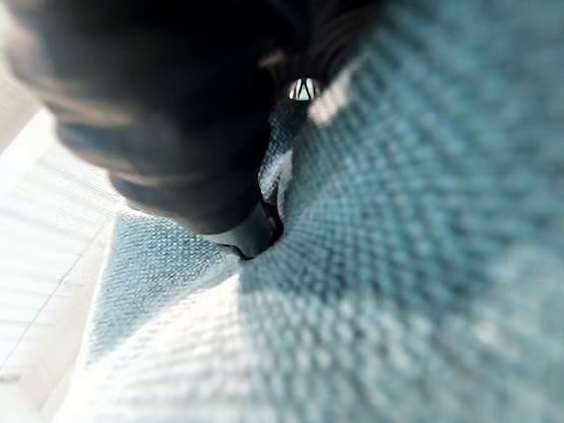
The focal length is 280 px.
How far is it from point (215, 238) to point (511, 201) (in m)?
0.072

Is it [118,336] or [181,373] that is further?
[118,336]

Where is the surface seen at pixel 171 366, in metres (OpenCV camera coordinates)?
(-0.024, 0.035, 0.069)

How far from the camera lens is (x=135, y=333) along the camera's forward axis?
9.4 centimetres

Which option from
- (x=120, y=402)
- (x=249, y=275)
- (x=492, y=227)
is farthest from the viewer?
(x=249, y=275)

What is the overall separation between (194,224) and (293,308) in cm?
3.6

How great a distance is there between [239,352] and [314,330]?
19 millimetres

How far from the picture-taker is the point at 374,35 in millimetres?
64

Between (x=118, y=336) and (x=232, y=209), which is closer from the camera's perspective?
(x=232, y=209)

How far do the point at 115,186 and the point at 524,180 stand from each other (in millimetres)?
86

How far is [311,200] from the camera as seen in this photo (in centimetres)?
8.3

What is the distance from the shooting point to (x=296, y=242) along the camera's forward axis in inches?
3.23

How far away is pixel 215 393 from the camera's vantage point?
0.061m

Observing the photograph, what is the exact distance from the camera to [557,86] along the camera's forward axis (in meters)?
0.042

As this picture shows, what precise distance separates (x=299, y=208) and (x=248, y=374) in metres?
0.049

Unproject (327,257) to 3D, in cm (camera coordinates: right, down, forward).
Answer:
(1.5, 0.8, 7.0)

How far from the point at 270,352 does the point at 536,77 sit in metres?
0.074

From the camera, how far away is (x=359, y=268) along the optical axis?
6.4cm

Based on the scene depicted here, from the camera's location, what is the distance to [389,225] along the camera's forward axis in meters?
0.064

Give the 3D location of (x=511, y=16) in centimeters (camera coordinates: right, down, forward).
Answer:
(4.3, -3.7, 4.8)

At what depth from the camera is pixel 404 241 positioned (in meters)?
0.060

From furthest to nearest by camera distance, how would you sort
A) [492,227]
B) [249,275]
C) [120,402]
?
[249,275]
[120,402]
[492,227]
